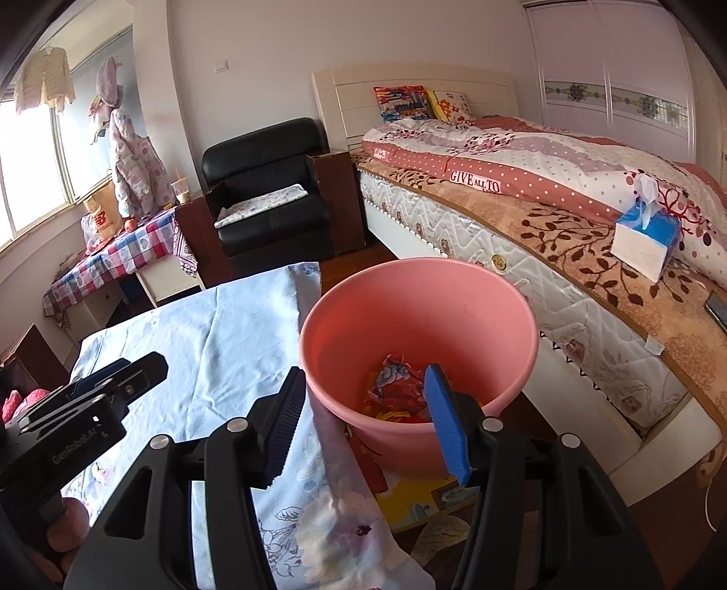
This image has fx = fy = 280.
camera depth of the surface at (195, 115): 135.3 cm
the surface at (231, 343) depth from viewpoint: 32.5 cm
camera-nearest of the surface at (252, 218) and the surface at (442, 416): the surface at (442, 416)
depth at the surface at (435, 372): 11.0 cm
the surface at (455, 82) camera distance: 160.5 cm
the surface at (440, 213) observed depth: 74.3 cm
